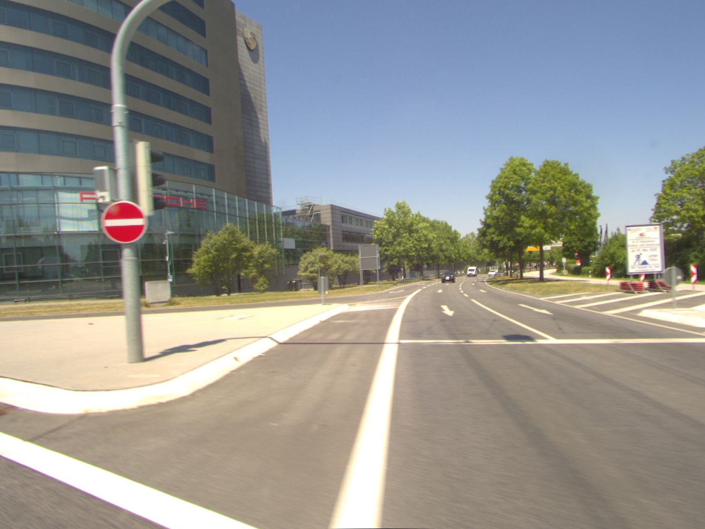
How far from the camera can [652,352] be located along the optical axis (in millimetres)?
7673

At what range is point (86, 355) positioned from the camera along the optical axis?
7560 millimetres

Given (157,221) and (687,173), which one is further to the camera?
(687,173)

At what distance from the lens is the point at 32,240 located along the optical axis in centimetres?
3362

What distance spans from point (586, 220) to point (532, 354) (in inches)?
1714

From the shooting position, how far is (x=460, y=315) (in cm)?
1540

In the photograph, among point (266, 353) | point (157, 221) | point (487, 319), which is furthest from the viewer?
point (487, 319)

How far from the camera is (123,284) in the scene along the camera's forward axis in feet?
118

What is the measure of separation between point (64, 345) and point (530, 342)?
9.48 m

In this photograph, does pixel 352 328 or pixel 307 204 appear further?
pixel 307 204

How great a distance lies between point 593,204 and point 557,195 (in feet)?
14.0

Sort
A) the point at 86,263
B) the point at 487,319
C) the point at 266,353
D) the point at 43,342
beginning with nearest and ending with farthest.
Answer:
the point at 266,353 < the point at 43,342 < the point at 487,319 < the point at 86,263

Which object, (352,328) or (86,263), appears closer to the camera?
(352,328)

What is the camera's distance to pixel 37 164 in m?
40.8

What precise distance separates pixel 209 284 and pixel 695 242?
4464 centimetres

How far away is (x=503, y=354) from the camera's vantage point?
7.95 m

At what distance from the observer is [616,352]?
7885mm

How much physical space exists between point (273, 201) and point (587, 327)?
212ft

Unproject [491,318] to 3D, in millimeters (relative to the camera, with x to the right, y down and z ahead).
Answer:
(4627, 1731, 14111)

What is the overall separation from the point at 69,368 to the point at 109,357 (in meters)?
0.83

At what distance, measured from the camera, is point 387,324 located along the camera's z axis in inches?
511

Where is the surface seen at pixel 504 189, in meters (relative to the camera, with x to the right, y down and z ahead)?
(16.52, -7.87, 46.24)

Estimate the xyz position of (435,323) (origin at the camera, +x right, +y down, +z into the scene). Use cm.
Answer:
(254, 174, 1304)
